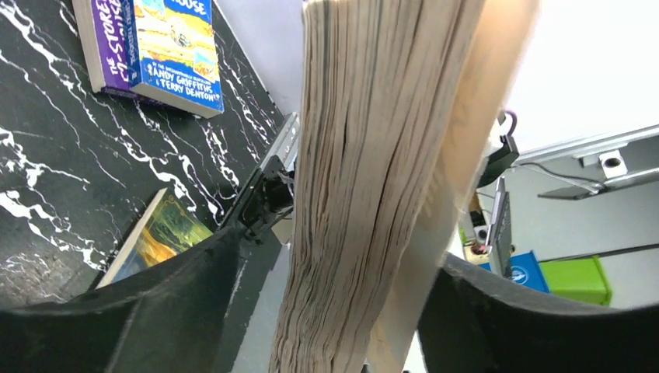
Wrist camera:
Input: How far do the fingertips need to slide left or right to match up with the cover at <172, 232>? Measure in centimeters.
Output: Left by 17.8 centimeters
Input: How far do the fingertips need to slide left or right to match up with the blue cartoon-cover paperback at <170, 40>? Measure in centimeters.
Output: Left by 19.6 centimeters
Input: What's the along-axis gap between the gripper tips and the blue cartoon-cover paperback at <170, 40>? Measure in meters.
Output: 0.342 meters
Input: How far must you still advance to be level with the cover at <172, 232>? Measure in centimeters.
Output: 13.5 centimeters
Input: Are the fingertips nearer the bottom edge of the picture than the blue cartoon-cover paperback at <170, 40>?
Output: Yes
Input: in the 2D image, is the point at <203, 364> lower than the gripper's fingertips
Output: Yes
